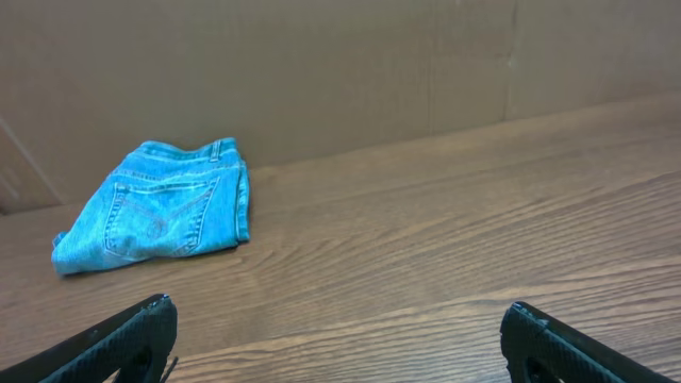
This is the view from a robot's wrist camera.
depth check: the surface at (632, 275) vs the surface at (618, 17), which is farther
The surface at (618, 17)
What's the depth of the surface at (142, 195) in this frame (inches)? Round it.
19 inches
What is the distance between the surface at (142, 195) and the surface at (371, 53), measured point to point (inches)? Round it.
16 inches
